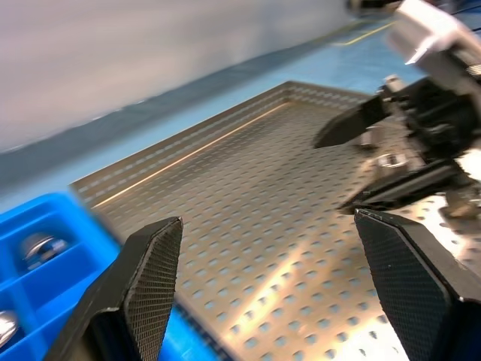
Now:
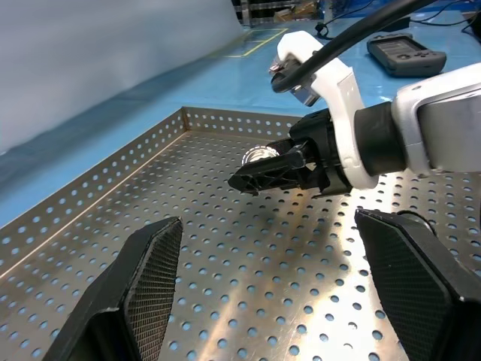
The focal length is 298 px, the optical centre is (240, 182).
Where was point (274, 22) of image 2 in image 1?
[383, 14]
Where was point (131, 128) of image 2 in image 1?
[239, 94]
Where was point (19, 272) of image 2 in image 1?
[159, 178]
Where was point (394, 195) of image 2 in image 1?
hidden
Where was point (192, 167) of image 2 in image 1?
[290, 129]
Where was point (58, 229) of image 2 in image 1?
[185, 155]
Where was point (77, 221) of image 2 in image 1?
[198, 153]
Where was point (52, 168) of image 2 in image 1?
[177, 116]
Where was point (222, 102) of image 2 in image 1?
[321, 83]
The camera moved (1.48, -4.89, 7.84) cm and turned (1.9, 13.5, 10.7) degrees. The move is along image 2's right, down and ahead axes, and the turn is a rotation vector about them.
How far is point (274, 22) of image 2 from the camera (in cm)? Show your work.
Same point in image 1: (383, 14)
Lens distortion: small
With the camera's turn undone = (383, 14) rotated by (-1.9, -13.5, -10.7) degrees = (274, 22)
Parallax in x = 274 - 274 = 0 px, too small to triangulate
Depth ≈ 110.0 cm
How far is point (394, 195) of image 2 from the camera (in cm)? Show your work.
Same point in image 1: hidden, so can't triangulate
Depth ≈ 29.2 cm
